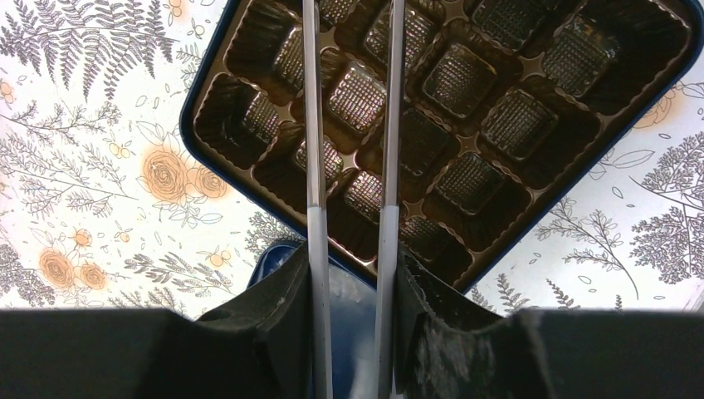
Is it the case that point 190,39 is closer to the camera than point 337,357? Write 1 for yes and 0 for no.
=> 1
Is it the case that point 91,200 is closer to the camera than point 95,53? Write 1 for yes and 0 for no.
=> 0
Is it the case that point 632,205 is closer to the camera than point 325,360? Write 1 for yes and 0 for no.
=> 0
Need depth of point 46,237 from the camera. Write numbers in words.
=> thirty-three centimetres
